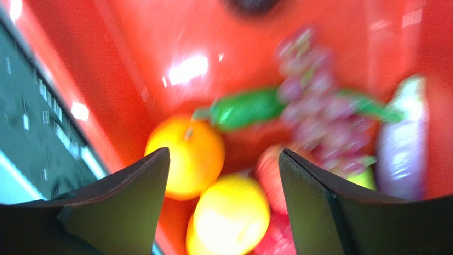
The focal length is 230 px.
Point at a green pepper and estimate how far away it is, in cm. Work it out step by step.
Position in the image: (247, 108)
Edge pixels: (234, 95), (244, 127)
Apparent span = √((244 - 234)² + (127 - 95)²) = 34 px
Real span ≈ 2.9 cm
Depth = focal length · real span / apparent span = 230 · 2.9 / 34 = 19.6 cm
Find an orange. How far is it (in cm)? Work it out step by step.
Position in the image: (189, 136)
Edge pixels: (169, 118), (204, 190)
Apparent span = √((204 - 169)² + (190 - 118)²) = 80 px
Real span ≈ 7.2 cm
Depth = focal length · real span / apparent span = 230 · 7.2 / 80 = 20.7 cm
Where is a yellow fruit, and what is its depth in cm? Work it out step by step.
Position in the image: (231, 214)
Edge pixels: (207, 190), (258, 241)
Apparent span = √((258 - 207)² + (241 - 190)²) = 72 px
Real span ≈ 6.4 cm
Depth = focal length · real span / apparent span = 230 · 6.4 / 72 = 20.4 cm
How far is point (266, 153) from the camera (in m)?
0.205
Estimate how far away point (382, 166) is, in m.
0.200
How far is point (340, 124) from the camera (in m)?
0.170
